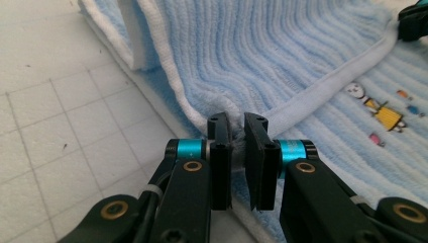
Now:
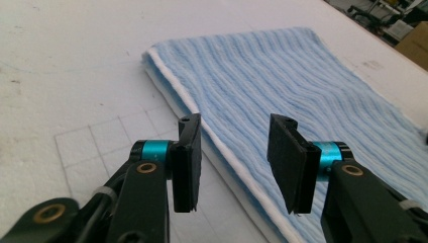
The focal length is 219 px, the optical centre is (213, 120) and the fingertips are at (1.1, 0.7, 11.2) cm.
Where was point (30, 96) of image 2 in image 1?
out of view
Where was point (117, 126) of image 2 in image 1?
[47, 90]
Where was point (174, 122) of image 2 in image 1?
[124, 81]
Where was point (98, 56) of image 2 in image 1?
[30, 8]
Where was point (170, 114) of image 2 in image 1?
[119, 72]
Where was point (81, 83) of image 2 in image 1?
[2, 42]
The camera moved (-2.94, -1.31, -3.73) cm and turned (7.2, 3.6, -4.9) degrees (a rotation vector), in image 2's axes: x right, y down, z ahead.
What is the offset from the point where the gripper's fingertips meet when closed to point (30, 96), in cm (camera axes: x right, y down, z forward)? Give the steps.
In image 1: out of view, so can't triangulate
Depth ≈ 14.4 cm
Right of the camera = (x − centre x) × depth / focal length = (30 − 213) × 14.4 / 219 = -12.0 cm
Down from the camera = (y − centre y) × depth / focal length = (96 − 120) × 14.4 / 219 = -1.6 cm
Offset = (right, down, depth) − fingertips = (-12.0, -1.6, 14.4) − (1.1, 0.7, 11.2) = (-13.1, -2.3, 3.2) cm
Between the fingers? no
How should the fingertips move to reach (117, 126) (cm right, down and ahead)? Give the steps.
In image 1: (47, 90)
Lens distortion: small
Corrected for the turn = (47, 90) rotated by (-7.2, -3.6, 4.9) degrees = (29, 102)
Parallax in x = 29 − 117 = -88 px
Pixels from centre = 29 − 213 = -184 px
Depth = (focal length × move right − pixels from centre × move ahead) / parallax = (219 × (-2.94) − (-184) × (-3.73)) / (-88) = (-643.86 − 686.32) / (-88) = -1330.18 / (-88) = 15.1 cm
Right of the camera = (x − centre x) × depth / focal length = (117 − 213) × 15.1 / 219 = -6.6 cm
Down from the camera = (y − centre y) × depth / focal length = (126 − 120) × 15.1 / 219 = 0.4 cm
Offset = (right, down, depth) − fingertips = (-6.6, 0.4, 15.1) − (1.1, 0.7, 11.2) = (-7.7, -0.3, 3.9) cm
Between the fingers? no
